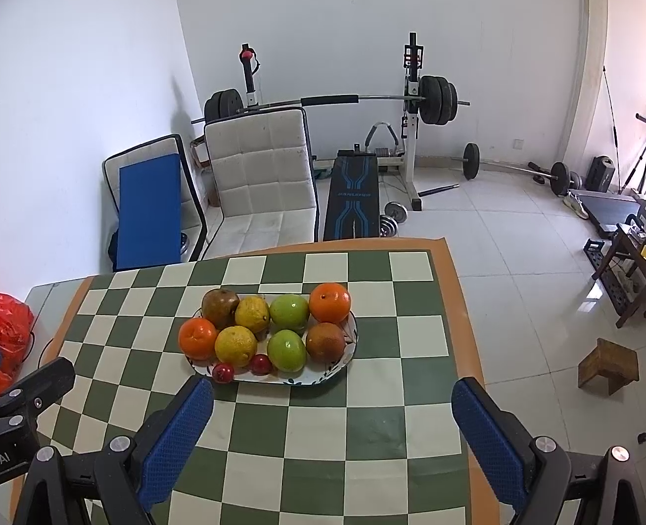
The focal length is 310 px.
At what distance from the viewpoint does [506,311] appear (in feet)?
4.300

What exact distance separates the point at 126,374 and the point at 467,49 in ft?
8.259

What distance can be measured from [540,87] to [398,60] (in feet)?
3.935

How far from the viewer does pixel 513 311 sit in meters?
1.306

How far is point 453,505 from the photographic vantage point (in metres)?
0.266

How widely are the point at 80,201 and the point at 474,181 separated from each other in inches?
99.87

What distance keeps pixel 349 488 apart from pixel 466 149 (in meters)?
2.489

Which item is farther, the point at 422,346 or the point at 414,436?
the point at 422,346

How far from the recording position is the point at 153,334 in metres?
0.504

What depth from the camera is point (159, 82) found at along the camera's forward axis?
143.7 centimetres

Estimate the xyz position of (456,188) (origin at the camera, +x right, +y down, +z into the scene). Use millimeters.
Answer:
(994, -578, 2103)

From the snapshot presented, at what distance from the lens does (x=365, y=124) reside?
6.824 feet

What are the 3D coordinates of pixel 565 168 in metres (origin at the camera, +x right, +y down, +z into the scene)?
(1.967, -0.834, 1.833)

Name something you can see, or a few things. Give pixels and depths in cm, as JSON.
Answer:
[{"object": "plate", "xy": [350, 348], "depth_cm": 42.5}]

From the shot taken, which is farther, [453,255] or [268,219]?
[453,255]

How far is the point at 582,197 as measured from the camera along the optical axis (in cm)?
185.4

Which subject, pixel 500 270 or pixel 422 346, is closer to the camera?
pixel 422 346

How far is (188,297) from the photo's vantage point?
56.1 cm
